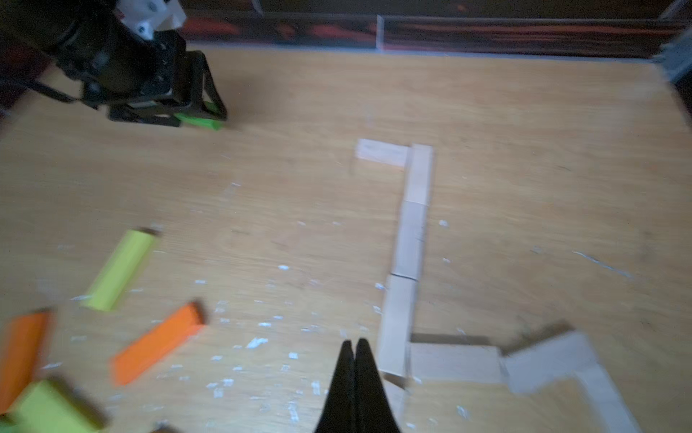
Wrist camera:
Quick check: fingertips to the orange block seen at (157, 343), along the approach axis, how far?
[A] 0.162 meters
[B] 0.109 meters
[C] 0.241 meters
[B]
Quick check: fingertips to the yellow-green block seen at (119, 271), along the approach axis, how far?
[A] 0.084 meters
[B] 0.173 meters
[B]
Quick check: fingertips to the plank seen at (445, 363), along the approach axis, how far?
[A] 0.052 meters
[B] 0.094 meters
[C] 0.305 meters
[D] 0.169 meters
[B]
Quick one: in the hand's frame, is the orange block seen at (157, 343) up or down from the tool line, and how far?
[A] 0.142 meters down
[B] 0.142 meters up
[A]
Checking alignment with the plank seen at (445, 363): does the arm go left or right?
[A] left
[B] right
[B]
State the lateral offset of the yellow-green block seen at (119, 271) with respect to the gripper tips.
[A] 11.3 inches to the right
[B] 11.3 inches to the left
[B]
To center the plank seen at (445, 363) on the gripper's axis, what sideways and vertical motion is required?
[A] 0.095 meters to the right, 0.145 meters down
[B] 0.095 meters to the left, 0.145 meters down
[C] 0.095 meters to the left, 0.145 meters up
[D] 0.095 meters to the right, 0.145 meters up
[A]
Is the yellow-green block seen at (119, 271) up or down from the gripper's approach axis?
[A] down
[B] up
[A]
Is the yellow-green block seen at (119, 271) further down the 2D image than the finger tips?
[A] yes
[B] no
[B]
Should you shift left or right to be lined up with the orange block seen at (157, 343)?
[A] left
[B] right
[A]
